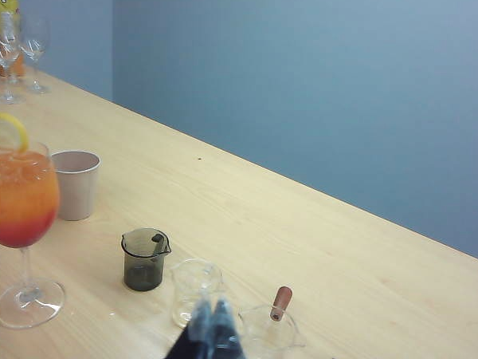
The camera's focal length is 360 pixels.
For the next grasp on the goblet near <20, 200>, shift left or shift right? Tell me briefly.
The goblet near <20, 200>? left.

In the direction the fingers point, how far is the goblet near <20, 200> ahead of the jaws (cm)? Round it. Tell me briefly.
Around 20 centimeters forward.

Checking alignment with the lemon slice near <5, 132>: does the arm go left or right? Tell me briefly.
From what I can see, left.

What is the forward (approach-axis) distance from the jaw tips to the lemon slice near <5, 132> (cm)? Round it. Tell me briefly.
Something like 25 centimeters.

